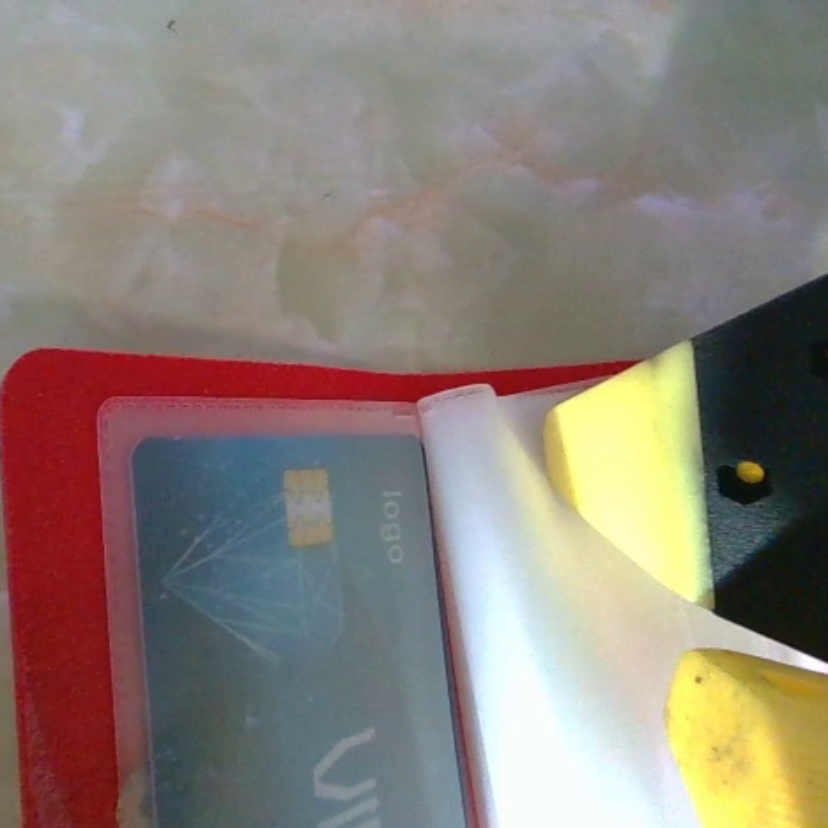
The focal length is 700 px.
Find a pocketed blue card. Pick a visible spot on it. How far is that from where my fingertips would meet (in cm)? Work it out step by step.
Where the fingertips would meet: pixel (321, 641), depth ≈ 9.5 cm
Pocketed blue card: pixel (303, 712), depth ≈ 9.9 cm
Ahead = object depth − fingertip depth = 9.9 − 9.5 = 0.4 cm
Right of the fingertips ≈ -0.2 cm
Down from the fingertips ≈ 1.1 cm
Distance = √(ahead² + right² + down²) = √(0.4² + (-0.2)² + 1.1²) = 1.2 cm
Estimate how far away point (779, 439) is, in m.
0.082
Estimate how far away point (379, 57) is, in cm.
14.1
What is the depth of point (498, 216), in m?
0.142
